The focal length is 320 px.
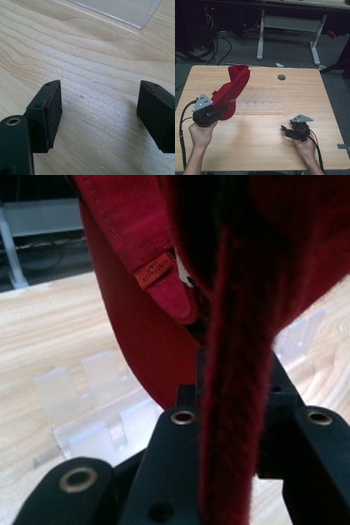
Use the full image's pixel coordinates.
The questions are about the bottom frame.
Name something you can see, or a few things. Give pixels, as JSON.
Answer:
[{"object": "small orange label", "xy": [156, 273]}, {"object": "red fabric", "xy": [235, 394]}]

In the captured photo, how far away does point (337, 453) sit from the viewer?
60 mm

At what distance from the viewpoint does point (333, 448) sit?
6.1 centimetres

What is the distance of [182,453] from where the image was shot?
2.52 inches

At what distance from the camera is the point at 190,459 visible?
0.062m

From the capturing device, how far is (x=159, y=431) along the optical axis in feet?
0.235

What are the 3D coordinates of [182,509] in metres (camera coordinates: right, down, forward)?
(0.001, 0.025, 0.050)

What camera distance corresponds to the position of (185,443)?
6.7cm

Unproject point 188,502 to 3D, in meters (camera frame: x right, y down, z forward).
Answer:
(0.002, 0.025, 0.051)

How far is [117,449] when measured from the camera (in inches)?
12.86

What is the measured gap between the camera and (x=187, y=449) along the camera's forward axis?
0.214ft
